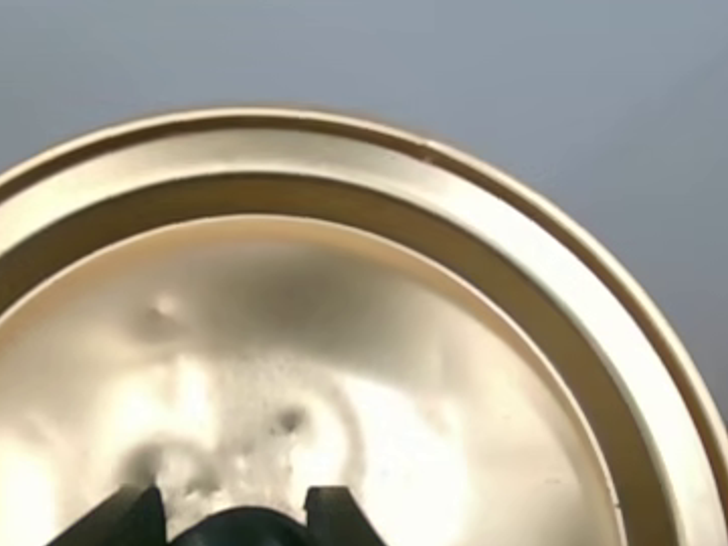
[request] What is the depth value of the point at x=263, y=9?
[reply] 272 mm
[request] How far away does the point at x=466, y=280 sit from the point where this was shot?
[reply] 156 mm
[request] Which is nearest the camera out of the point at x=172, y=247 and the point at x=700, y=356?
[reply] the point at x=172, y=247
